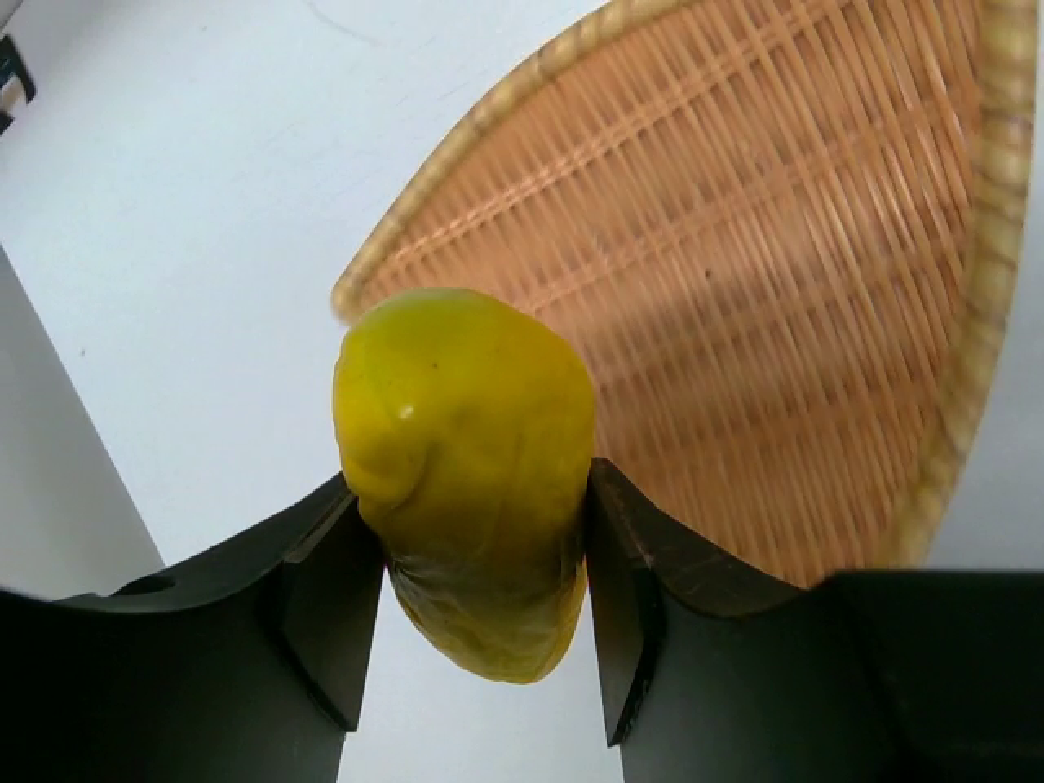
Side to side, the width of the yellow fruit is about 0.043 m.
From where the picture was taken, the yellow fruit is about 0.101 m away.
